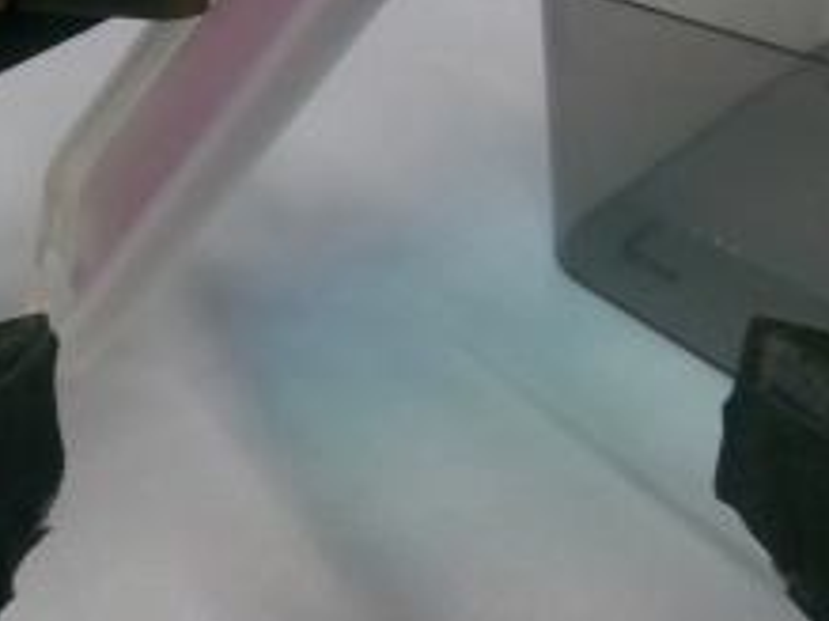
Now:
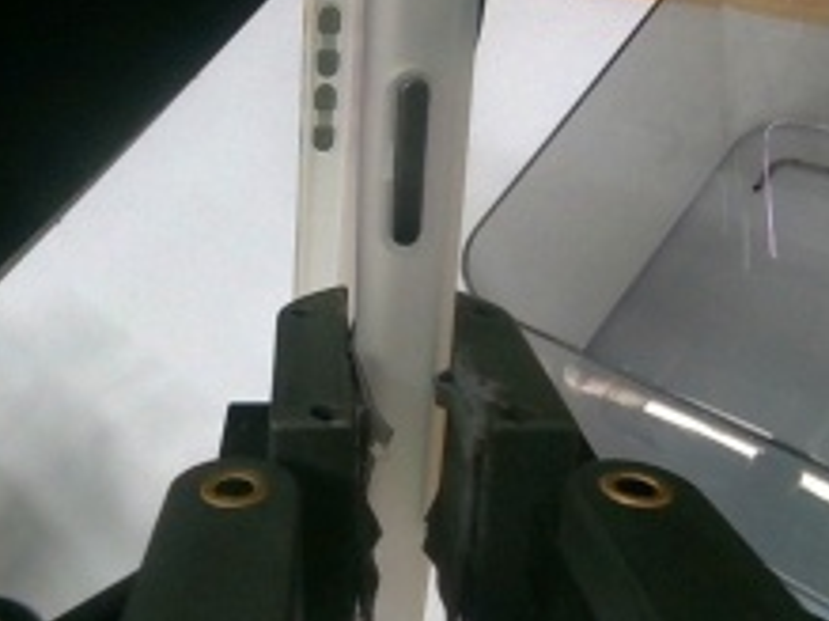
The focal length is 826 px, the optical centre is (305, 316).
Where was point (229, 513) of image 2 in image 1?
on the gripper
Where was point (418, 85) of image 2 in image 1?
moved
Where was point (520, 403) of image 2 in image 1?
on the gripper
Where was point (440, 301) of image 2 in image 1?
moved
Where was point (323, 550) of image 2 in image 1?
on the gripper
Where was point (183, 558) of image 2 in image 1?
on the gripper
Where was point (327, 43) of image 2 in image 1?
out of view
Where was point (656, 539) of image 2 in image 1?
on the gripper
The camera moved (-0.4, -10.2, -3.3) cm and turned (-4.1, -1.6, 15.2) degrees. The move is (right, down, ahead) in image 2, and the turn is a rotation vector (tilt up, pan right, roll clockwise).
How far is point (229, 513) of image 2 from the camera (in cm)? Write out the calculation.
Same point in image 1: it moves with the camera, so can't triangulate
Depth by eye ≈ 6.9 cm
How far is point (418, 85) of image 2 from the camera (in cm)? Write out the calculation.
Same point in image 1: it moved, so can't triangulate
Depth by eye ≈ 7.6 cm
